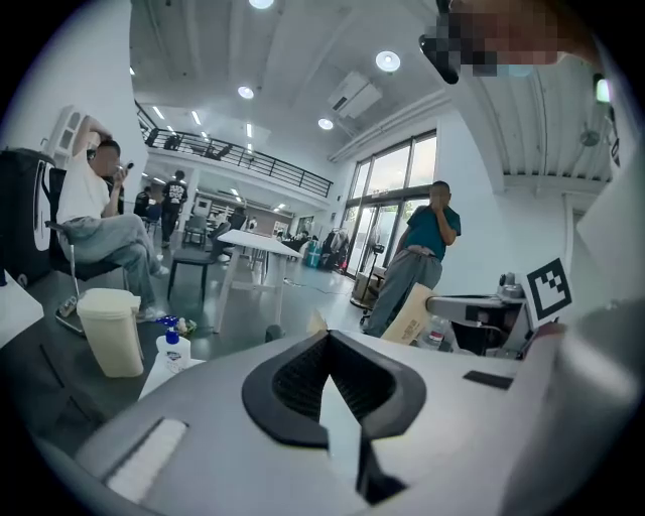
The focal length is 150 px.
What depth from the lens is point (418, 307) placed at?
203 mm

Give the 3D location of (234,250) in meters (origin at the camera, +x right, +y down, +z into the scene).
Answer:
(-0.605, -0.042, 0.936)

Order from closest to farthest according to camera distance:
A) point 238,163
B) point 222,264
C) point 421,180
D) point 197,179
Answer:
point 222,264 → point 421,180 → point 197,179 → point 238,163

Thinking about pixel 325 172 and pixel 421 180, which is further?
pixel 325 172

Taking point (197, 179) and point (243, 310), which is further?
point (197, 179)

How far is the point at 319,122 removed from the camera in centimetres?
402.6

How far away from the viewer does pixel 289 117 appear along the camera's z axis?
4.325 meters

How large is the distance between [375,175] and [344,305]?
416.2cm

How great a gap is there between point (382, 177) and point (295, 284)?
393.7 cm

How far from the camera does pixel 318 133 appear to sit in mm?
4922

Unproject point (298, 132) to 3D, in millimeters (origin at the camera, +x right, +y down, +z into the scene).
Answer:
(-1010, -4869, 4959)

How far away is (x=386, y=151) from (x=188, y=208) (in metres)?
6.649

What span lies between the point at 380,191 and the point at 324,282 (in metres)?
3.049

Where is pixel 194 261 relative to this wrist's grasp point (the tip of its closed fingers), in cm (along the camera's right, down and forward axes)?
(-120.7, -1.0, 104.1)

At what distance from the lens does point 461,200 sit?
1.959m

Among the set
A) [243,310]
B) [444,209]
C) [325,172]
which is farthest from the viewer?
[325,172]

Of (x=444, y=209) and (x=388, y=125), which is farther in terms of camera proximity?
(x=388, y=125)

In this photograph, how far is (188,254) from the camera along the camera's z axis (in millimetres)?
1224

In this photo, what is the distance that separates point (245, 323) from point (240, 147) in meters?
6.202

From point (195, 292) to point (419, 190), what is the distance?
4295mm

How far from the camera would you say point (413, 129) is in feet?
9.837

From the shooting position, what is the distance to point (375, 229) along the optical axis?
3975 mm

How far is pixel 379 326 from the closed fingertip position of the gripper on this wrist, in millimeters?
1439

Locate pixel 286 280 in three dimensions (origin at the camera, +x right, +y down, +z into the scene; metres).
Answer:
(-0.712, 0.450, 2.798)

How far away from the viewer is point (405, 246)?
1.339 meters

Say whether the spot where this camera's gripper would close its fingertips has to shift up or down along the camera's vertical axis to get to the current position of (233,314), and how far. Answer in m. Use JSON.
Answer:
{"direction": "down", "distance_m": 0.499}

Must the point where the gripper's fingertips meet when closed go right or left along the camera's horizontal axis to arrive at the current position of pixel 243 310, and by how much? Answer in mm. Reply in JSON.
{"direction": "left", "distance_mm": 836}
